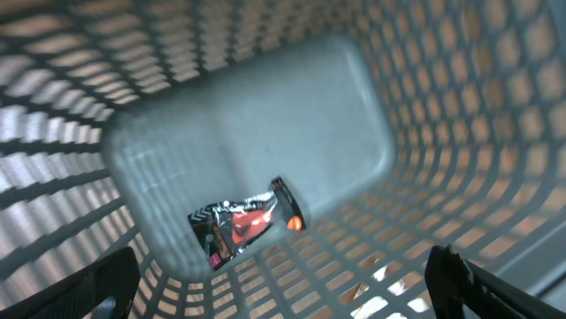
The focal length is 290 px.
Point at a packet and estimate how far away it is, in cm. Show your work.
Location: (228, 222)
Endpoints: (200, 243), (295, 198)
Size in pixels = √((295 - 200)² + (243 - 198)²) = 105 px
Real size ≈ 12.6 cm
Distance = focal length × real size / size in pixels = 290 × 12.6 / 105 = 34.8 cm
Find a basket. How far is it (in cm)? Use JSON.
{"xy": [393, 97], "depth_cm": 38.5}
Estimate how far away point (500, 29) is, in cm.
24.2
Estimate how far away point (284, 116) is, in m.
0.385
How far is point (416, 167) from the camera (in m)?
0.380
